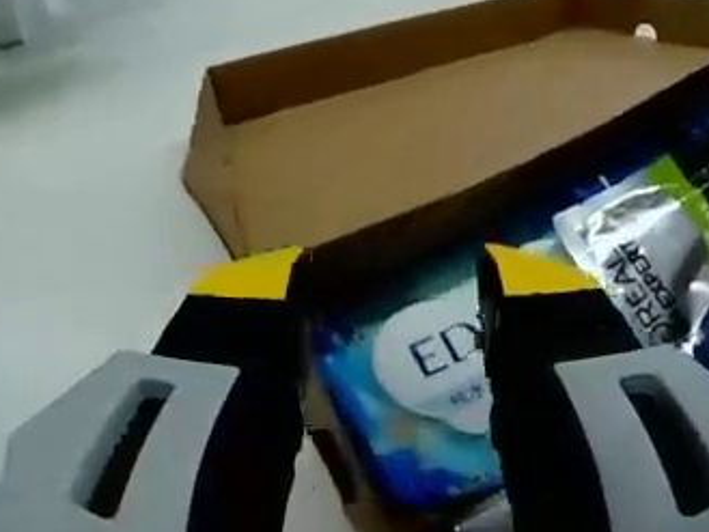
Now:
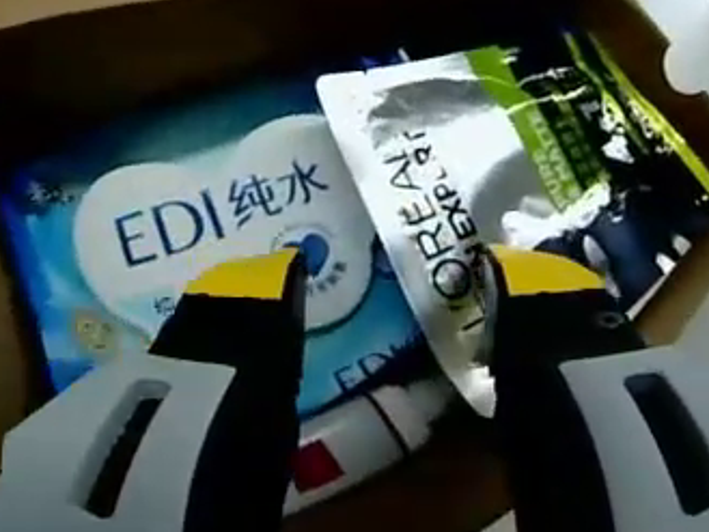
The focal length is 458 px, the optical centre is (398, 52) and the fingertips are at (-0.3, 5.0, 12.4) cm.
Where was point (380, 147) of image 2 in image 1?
[604, 258]
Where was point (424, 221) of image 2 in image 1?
[640, 302]
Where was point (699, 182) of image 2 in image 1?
out of view
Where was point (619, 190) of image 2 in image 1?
out of view
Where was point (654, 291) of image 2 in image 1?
out of view
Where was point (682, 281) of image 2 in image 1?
out of view
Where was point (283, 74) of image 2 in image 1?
[517, 207]
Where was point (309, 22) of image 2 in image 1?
[531, 172]
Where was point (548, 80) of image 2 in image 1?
out of view
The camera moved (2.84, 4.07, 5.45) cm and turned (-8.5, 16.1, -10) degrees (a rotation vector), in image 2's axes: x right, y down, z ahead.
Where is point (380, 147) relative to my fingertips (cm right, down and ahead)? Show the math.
In image 1: (604, 258)
Lens distortion: too large to triangulate
Depth by eye ~ 14.0 cm
Right of the camera = (x - centre x) * depth / focal length = (380 - 398) * 14.0 / 458 = -0.6 cm
Down from the camera = (y - centre y) * depth / focal length = (147 - 52) * 14.0 / 458 = 2.9 cm
From the fingertips = (right, down, depth) - fingertips = (-0.6, 2.9, 14.0) - (-0.3, 5.0, 12.4) = (-0.3, -2.1, 1.6) cm
Is that point where the fingertips would close? no
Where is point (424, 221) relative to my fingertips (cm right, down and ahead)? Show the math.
In image 1: (640, 302)
Lens distortion: too large to triangulate
Depth by eye ~ 12.8 cm
Right of the camera ~ 0.8 cm
Down from the camera ~ 5.0 cm
From the fingertips = (right, down, depth) - fingertips = (0.8, 5.0, 12.8) - (-0.3, 5.0, 12.4) = (1.1, 0.0, 0.4) cm
Is that point where the fingertips would close? yes
